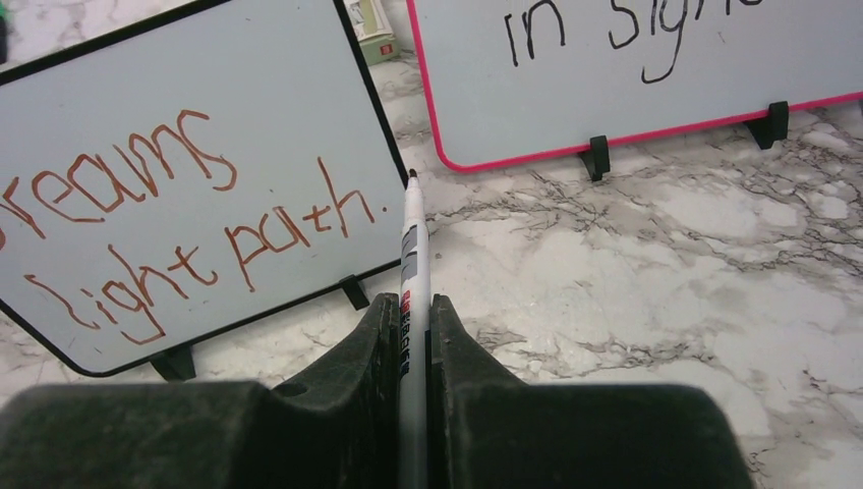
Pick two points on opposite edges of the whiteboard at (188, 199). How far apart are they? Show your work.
Real size ≈ 20.6 cm
Edges: (133, 35), (232, 327)
Apparent size = √((232 - 133)² + (327 - 35)²) = 308 px
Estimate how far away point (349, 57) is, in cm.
26.8
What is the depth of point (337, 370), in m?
0.08
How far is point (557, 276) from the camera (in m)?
0.36
